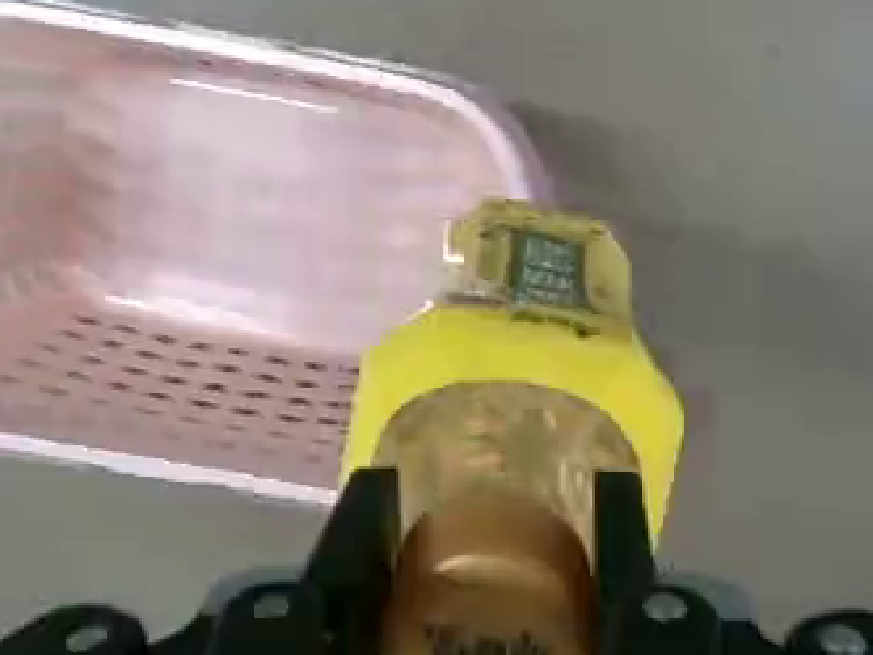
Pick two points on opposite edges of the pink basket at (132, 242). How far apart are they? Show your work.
True span ≈ 19.5 cm
Edge pixels: (143, 475), (219, 36)
Span in the image = √((219 − 143)² + (475 − 36)²) = 446 px
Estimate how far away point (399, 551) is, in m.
0.141
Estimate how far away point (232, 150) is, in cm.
59.1
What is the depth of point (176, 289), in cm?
59.9
